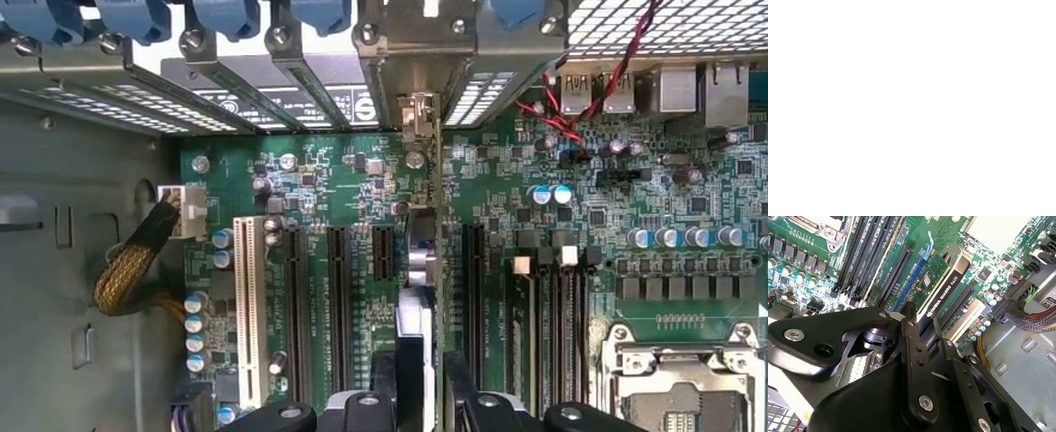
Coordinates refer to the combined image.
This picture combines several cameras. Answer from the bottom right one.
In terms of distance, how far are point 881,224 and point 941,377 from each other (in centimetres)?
14.9

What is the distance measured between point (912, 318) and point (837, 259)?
11.5 centimetres

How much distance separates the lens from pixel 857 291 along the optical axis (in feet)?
0.644

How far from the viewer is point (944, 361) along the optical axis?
10.5cm

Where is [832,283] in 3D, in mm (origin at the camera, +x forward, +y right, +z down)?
(196, -87, -44)

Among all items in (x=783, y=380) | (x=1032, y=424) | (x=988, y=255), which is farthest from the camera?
(x=988, y=255)

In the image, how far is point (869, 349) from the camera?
0.109 meters

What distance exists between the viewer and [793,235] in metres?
0.169

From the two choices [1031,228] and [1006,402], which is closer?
[1006,402]

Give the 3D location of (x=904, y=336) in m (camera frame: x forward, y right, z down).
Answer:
(0.098, -0.004, 0.007)

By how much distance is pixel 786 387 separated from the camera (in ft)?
0.199

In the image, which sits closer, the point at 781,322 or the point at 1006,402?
the point at 781,322

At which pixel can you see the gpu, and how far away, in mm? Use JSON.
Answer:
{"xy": [941, 283], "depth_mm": 125}

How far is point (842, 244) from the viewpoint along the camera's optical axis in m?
0.174

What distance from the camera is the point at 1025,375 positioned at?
0.168 metres

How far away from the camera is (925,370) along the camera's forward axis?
7.9cm

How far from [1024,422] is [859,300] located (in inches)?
6.76

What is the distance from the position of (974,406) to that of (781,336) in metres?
0.077
